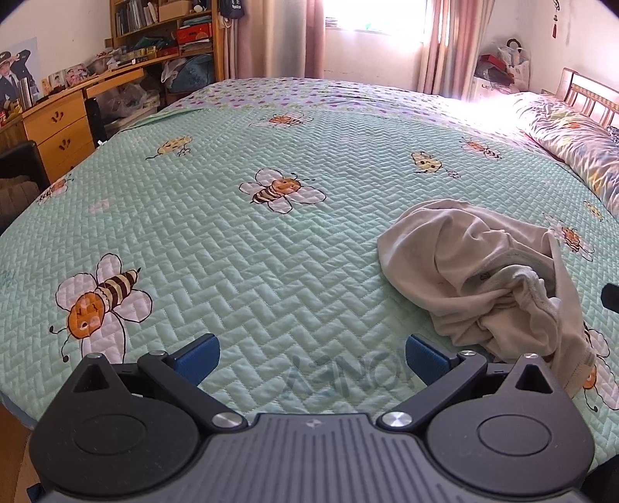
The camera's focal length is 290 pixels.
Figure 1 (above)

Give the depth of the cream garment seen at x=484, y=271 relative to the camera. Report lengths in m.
0.239 m

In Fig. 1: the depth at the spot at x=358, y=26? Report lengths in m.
1.782 m

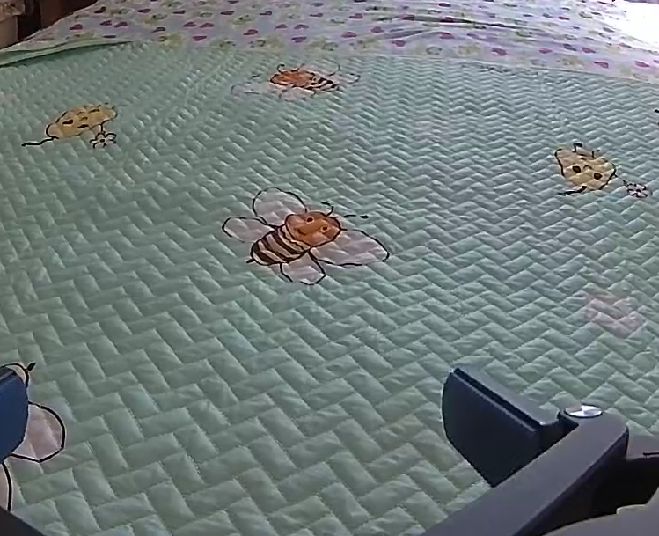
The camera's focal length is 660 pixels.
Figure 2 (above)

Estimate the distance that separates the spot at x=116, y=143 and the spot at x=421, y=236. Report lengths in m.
0.349 m

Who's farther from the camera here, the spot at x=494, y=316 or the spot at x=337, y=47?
the spot at x=337, y=47

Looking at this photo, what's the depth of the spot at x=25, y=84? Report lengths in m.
0.856 m

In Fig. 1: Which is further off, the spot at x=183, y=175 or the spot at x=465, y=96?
the spot at x=465, y=96

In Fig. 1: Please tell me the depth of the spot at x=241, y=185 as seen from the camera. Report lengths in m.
0.439 m

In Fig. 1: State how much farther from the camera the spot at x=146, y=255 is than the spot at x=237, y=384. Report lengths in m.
0.105 m

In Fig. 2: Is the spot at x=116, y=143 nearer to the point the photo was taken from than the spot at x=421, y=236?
no

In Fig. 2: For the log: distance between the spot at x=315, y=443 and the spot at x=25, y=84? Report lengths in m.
0.751 m

